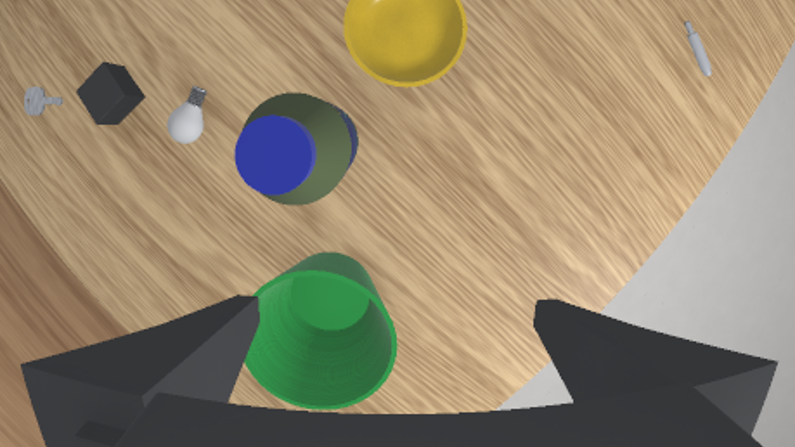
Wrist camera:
Operator: What lateral offset separates the bottle located at (290, 149) from the gripper's fingertips in cm? Leave out the unit. Use signs: + is right.
Robot: -3.9
Operator: In the image from the wrist camera, what shift lines the gripper up on the key in cm? Leave out the unit. Count right and down as positive.
Robot: -28.5, -8.6
Operator: how should u move the fingers to reach the bowl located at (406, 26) (side, height, depth)
(in cm) Leave out the unit. Use signs: + is right and down and forward.
Robot: 1.4, -12.7, 16.9
